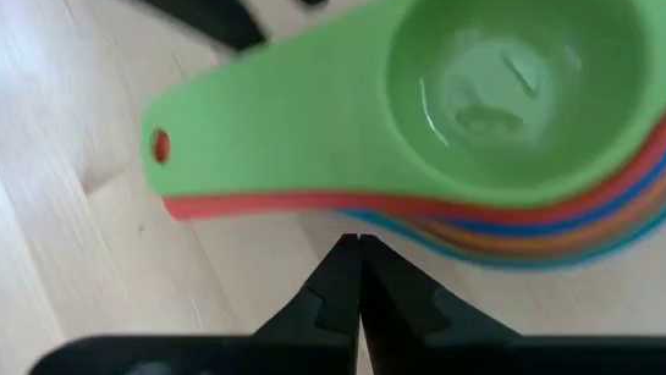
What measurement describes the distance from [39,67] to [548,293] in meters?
0.252

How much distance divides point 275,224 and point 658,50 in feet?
0.433

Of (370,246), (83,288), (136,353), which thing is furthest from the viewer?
(83,288)

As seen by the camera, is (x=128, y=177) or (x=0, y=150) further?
(x=0, y=150)

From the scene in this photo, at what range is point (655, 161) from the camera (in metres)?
0.078

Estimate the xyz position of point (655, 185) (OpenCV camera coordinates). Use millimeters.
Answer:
(65, 0, 80)

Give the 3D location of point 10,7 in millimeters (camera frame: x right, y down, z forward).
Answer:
(-168, -94, 203)

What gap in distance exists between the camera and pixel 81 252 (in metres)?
0.193

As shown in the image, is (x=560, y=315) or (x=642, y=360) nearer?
(x=642, y=360)

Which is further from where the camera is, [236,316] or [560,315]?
[236,316]

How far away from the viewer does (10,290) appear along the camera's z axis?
205 mm

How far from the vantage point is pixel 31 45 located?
0.200 meters

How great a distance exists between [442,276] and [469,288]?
1.0 cm

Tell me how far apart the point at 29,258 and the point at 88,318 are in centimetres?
4.7

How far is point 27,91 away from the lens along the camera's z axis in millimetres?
201

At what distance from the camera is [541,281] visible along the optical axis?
0.467 feet

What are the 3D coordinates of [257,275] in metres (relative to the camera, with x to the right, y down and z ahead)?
(-0.032, 0.037, 0.170)

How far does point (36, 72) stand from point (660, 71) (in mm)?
249

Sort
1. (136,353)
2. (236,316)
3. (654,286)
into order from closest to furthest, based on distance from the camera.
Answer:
(136,353)
(654,286)
(236,316)

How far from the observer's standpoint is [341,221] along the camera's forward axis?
0.526 ft

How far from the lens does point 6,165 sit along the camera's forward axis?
20.5 centimetres

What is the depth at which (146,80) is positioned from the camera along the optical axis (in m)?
0.183

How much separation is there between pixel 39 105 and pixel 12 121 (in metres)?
0.020
